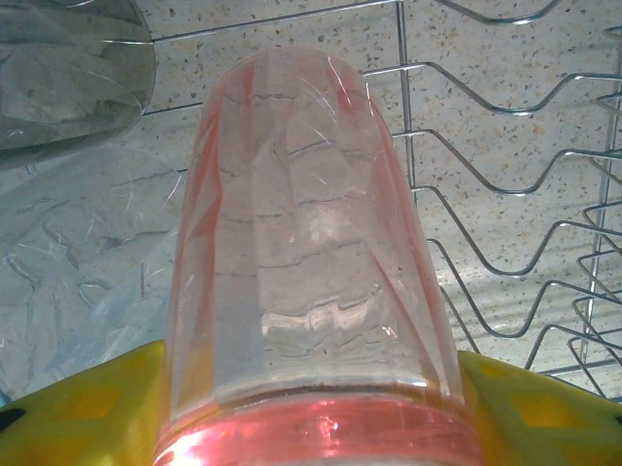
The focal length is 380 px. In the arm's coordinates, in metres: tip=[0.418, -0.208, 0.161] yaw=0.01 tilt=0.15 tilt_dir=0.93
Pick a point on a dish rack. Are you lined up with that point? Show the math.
Dish rack: pixel (593, 342)
Going straight down, the gripper lands at: (316, 371)
Gap right in the picture ≈ 0.222 m
Gap up in the picture ≈ -0.112 m (as if seen from straight overhead; perspective puts the point's pixel above the landing spot)
Picture right, in the arm's axes = (cos(yaw), sin(yaw)) = (cos(0.01), sin(0.01)) = (1.000, 0.010)
Picture up, in the arm's axes = (-sin(yaw), cos(yaw)) = (-0.010, 1.000)
Move = gap right × picture right + gap up × picture up = 0.222 × (1.000, 0.010) + (-0.112) × (-0.010, 1.000) = (0.223, -0.110) m
Target = tip + move = (0.418, -0.208) + (0.223, -0.110) = (0.641, -0.318) m
Distance to move = √(0.223² + (-0.110)²) = 0.249 m
Lined up (within 0.02 m)? 0.249 ≥ 0.02, so no
